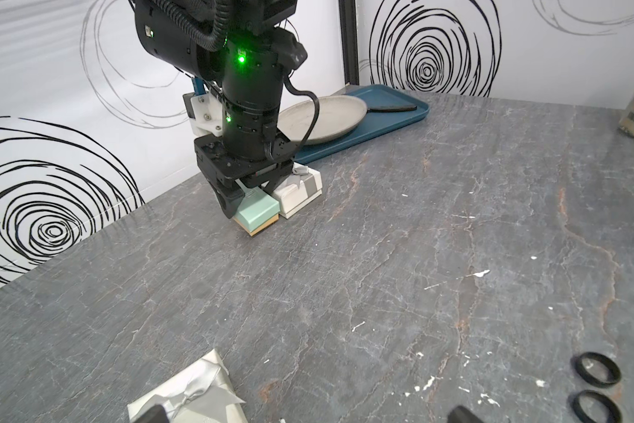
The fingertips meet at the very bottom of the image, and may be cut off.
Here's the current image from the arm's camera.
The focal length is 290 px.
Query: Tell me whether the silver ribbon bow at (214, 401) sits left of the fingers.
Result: Yes.
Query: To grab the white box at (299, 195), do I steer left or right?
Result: Left.
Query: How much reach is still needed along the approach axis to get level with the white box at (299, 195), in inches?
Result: Approximately 13.3 inches.
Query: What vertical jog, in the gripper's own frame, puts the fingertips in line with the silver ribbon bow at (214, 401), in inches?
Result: 3.9 inches down.
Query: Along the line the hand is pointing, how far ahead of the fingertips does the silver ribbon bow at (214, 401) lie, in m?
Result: Approximately 0.079 metres.
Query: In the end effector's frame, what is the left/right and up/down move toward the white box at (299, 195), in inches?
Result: 0.5 inches left and 1.2 inches down.
